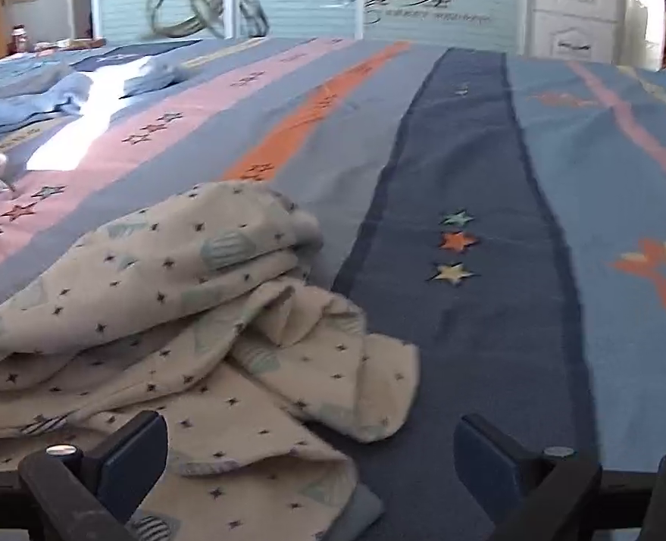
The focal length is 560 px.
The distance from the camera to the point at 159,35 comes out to 241.8 centimetres.
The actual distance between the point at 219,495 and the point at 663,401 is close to 22.0 centimetres.
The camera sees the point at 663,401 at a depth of 25.0 centimetres.
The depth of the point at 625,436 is 23.0 centimetres.
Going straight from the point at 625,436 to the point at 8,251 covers 43.4 centimetres.
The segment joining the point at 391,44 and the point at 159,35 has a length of 148.2 centimetres.
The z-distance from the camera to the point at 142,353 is 23.4 centimetres.
